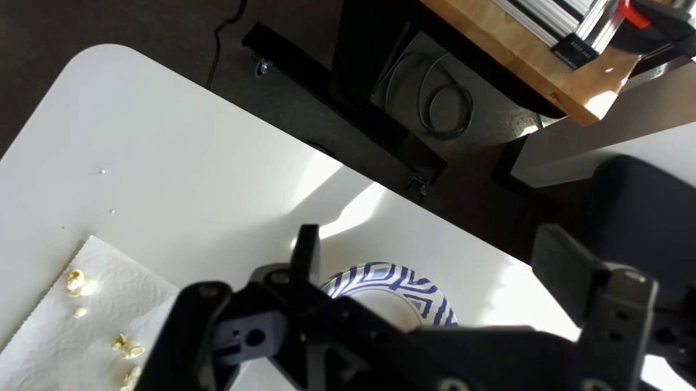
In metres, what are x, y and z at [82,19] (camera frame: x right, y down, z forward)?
(-0.731, -0.485, 1.090)

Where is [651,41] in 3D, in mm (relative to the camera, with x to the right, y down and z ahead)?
(313, -162, 416)

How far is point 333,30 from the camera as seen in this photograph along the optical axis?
3.741ft

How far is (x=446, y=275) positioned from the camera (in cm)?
39.2

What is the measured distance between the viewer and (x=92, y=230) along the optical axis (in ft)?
1.172

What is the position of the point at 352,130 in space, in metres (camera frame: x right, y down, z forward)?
(0.004, -0.189, 1.139)

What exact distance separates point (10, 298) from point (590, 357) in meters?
0.436

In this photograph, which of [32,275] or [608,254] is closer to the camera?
[32,275]

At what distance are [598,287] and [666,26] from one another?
1.348ft

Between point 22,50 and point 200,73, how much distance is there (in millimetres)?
462

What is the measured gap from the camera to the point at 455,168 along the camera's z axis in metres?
1.169

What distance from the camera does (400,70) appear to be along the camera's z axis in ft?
3.860

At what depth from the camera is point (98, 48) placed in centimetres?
37.4

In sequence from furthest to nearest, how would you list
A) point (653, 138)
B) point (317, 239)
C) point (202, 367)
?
point (653, 138) → point (317, 239) → point (202, 367)

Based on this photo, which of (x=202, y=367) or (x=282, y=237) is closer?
(x=202, y=367)

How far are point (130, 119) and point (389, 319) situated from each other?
0.306 metres

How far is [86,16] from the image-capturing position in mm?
1092

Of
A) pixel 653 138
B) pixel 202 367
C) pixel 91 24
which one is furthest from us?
pixel 91 24

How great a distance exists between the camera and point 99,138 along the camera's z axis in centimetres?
36.6

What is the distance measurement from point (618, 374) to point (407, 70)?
1186mm

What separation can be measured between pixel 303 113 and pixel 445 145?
0.422m

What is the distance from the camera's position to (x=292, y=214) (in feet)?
1.247

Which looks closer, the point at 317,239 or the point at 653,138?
the point at 317,239
